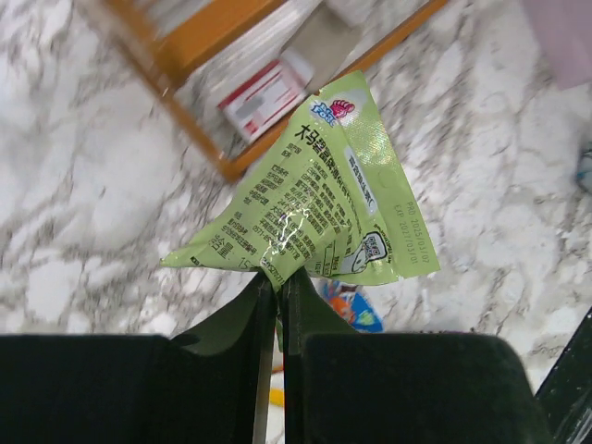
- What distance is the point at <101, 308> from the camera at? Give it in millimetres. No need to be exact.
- Maybe 315 mm.
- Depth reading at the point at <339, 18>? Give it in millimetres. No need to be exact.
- 341 mm from the camera.
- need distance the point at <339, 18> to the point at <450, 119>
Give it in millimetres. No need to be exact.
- Approximately 150 mm.
